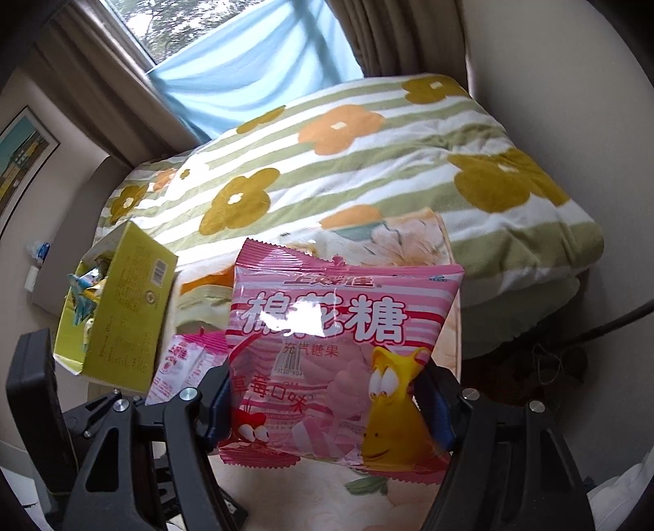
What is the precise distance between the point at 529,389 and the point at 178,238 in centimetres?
107.0

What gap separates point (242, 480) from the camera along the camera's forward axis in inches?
7.00

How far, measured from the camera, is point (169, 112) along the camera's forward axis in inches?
37.51

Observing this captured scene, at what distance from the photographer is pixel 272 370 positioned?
0.083 metres

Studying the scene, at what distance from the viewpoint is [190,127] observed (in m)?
1.113

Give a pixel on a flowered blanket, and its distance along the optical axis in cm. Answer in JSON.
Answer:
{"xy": [368, 163], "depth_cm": 55.2}

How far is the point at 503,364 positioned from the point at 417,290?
57.5 centimetres

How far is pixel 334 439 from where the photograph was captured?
0.236 ft

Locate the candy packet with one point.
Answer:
(184, 360)

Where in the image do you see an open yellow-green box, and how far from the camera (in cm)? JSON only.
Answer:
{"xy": [123, 319], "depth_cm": 23.7}

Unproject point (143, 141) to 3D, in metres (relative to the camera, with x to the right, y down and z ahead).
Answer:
(-1.139, -0.846, 1.068)

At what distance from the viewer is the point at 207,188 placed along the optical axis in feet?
2.518

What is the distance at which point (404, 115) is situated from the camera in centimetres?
57.7

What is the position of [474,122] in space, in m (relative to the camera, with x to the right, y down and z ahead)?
(0.369, -0.390, 0.458)

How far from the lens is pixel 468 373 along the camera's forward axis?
492 mm

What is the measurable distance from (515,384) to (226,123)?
1.649 meters

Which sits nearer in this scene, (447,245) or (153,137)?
(447,245)

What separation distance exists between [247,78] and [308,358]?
138.2cm

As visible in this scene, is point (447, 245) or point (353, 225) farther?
point (353, 225)

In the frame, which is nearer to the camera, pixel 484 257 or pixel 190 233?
pixel 484 257

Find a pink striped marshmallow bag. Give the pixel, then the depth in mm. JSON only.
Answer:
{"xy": [339, 351], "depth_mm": 82}
